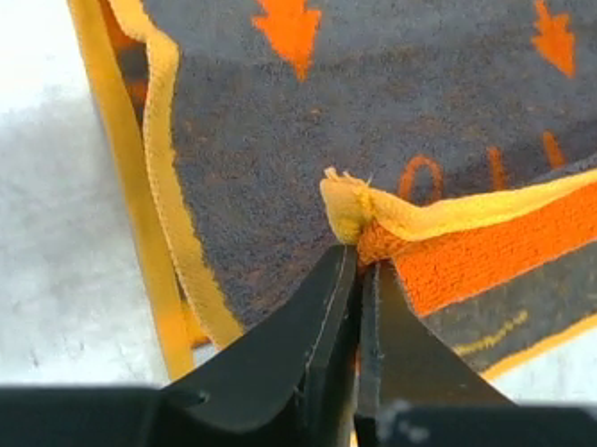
Give the 3D distance separating the spot at 510,59 and the spot at 260,306. Measure in centimeters. Answer in JSON.
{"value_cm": 14.9}

From the camera's point of view, is the spot at 510,59 more than 49 cm away? Answer in JSON.
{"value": false}

Let me know the depth of the spot at 260,306. Measure in centimeters. Answer in JSON.
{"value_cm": 24.3}

